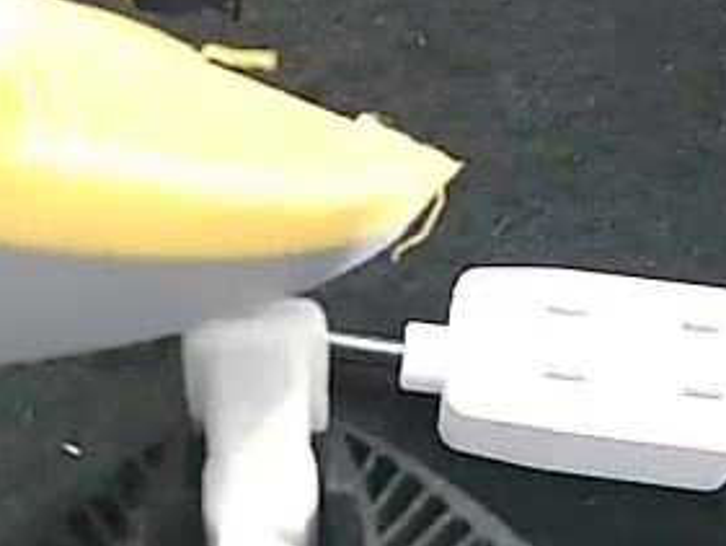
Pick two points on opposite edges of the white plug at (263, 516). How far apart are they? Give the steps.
Physical span ≈ 1.1 cm
Endpoints: (205, 521), (316, 513)
Span in pixels = √((316 − 205)² + (521 − 513)²) = 111 px
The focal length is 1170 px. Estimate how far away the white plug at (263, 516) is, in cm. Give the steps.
Depth = focal length × physical span / span in pixels = 1170 × 1.1 / 111 = 11.6 cm
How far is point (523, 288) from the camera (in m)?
0.196
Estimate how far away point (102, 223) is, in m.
0.093
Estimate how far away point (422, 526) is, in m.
0.111
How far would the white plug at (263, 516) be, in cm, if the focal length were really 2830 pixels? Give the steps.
Depth = focal length × physical span / span in pixels = 2830 × 1.1 / 111 = 28.0 cm
